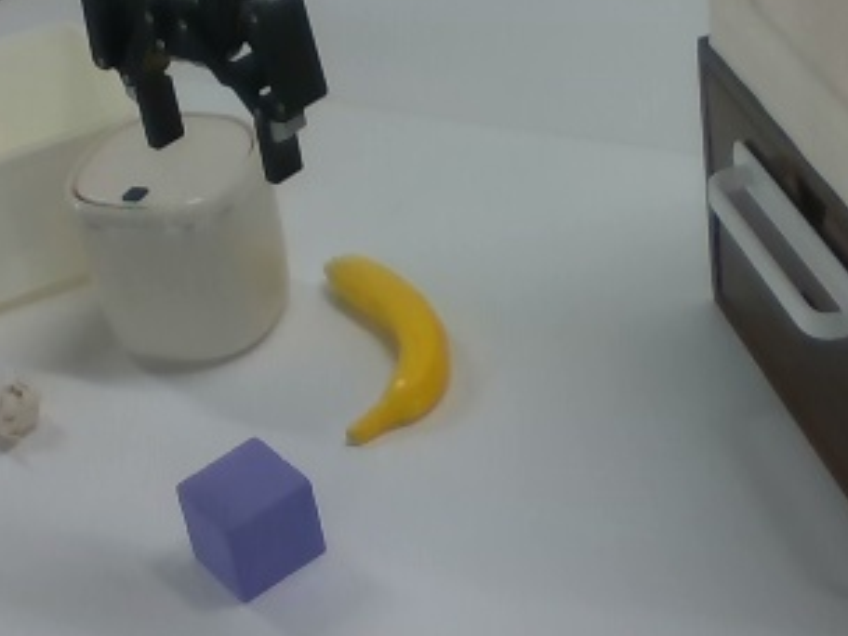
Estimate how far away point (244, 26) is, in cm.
85.0
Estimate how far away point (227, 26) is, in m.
0.83
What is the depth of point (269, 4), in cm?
81.4
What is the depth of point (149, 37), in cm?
86.4
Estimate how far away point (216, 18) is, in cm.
83.4
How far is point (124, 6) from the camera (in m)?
0.90
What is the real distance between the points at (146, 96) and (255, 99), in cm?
9.5
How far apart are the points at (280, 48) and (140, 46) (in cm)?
9.7
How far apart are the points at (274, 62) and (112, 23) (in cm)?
12.8
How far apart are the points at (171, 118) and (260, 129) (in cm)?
9.4
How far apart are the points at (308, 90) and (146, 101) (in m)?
0.12
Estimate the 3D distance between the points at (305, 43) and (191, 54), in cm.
6.8
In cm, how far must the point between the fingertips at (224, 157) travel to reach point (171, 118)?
4.5
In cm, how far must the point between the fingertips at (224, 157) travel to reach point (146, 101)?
5.3
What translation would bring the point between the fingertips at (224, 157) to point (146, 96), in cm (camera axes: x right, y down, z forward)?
-4.3, -3.3, 0.5
